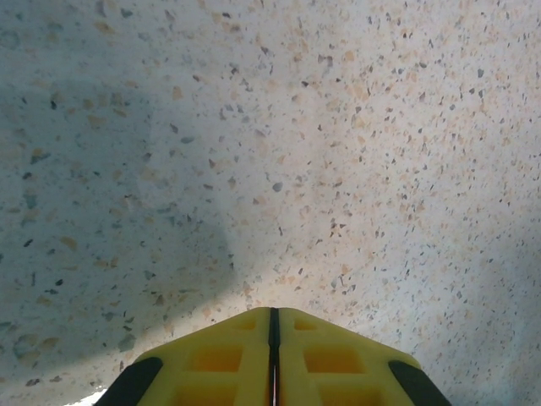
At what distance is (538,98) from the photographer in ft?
0.552

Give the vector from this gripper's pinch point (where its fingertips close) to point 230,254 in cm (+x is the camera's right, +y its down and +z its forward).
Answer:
(-1.4, -1.8, 0.9)

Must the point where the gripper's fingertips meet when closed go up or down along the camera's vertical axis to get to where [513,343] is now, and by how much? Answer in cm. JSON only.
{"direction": "down", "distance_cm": 5.3}

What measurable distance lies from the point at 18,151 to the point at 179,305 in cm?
5.7

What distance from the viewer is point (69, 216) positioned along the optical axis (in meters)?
0.080

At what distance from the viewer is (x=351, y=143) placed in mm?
116

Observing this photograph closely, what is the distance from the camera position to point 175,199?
0.091 metres

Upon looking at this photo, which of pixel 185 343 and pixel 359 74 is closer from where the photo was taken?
pixel 185 343

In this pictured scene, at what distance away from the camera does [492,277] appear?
0.177 m

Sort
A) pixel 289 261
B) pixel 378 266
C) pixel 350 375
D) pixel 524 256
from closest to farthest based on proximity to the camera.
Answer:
pixel 350 375, pixel 289 261, pixel 378 266, pixel 524 256

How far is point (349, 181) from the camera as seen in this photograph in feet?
0.390

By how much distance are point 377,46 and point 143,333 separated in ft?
0.394

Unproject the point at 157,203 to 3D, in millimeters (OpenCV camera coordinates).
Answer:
(-31, 0, 89)

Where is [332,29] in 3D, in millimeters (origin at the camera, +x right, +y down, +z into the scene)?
(20, -56, 105)

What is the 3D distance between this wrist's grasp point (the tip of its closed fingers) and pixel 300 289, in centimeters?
2.6

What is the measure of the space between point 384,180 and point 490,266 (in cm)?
9.8

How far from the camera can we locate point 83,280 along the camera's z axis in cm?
8.4

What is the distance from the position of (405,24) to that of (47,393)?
0.160 m

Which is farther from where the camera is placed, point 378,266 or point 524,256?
point 524,256

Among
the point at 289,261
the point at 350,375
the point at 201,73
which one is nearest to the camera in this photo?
the point at 350,375

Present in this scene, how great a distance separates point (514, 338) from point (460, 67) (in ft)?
0.560

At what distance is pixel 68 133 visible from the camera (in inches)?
3.03

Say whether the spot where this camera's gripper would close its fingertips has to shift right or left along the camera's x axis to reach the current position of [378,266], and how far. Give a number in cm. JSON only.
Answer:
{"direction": "right", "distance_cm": 4.3}

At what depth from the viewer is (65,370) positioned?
85mm

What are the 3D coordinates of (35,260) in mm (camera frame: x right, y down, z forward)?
(-56, 14, 78)

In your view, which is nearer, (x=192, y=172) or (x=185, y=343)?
(x=185, y=343)

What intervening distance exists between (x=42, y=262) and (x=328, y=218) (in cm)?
8.5
